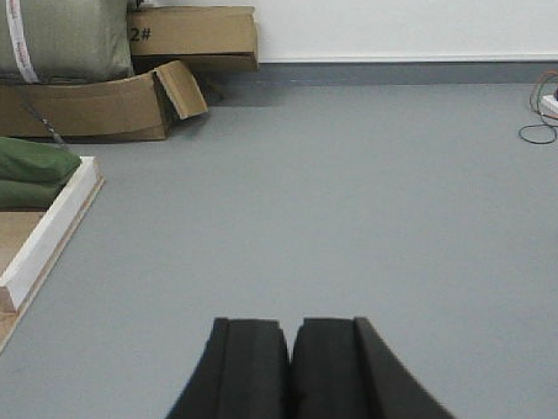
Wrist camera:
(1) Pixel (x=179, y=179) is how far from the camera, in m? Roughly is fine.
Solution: 2.05 m
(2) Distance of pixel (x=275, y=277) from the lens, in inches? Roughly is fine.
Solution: 62 in
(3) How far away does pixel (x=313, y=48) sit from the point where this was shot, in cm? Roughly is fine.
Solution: 266 cm
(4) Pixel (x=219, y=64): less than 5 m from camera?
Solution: yes
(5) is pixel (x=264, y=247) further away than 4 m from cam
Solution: no
